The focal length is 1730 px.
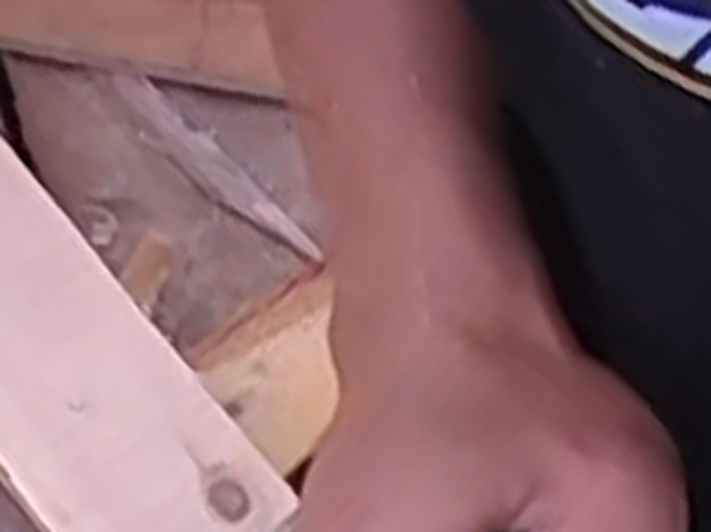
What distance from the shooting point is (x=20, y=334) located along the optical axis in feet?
2.550

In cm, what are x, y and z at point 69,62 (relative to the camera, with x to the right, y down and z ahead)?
(-16.6, -11.8, 100.0)

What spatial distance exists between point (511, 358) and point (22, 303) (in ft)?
1.666

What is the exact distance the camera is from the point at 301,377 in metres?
0.837

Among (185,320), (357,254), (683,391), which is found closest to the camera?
(683,391)

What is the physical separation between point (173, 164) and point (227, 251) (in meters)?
0.076

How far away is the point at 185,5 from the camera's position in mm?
989

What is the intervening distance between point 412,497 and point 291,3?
16.6 centimetres

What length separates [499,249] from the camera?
340 millimetres

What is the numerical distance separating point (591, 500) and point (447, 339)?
0.181 feet

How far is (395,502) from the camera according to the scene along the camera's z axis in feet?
0.944

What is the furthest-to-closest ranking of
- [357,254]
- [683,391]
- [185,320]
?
[185,320]
[357,254]
[683,391]

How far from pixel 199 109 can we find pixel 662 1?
0.704 meters

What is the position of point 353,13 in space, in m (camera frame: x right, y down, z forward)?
(-0.001, -0.058, 0.395)

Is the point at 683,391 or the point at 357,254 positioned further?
the point at 357,254

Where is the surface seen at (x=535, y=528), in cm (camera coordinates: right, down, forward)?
(2.9, 4.3, 28.1)

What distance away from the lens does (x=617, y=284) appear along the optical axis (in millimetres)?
333

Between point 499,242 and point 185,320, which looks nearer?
point 499,242

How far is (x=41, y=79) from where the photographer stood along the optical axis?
0.988 metres

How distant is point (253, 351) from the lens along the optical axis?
0.851m

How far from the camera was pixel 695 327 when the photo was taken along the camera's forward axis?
1.023 feet

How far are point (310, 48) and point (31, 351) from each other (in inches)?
15.93

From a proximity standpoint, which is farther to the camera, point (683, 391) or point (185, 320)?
point (185, 320)
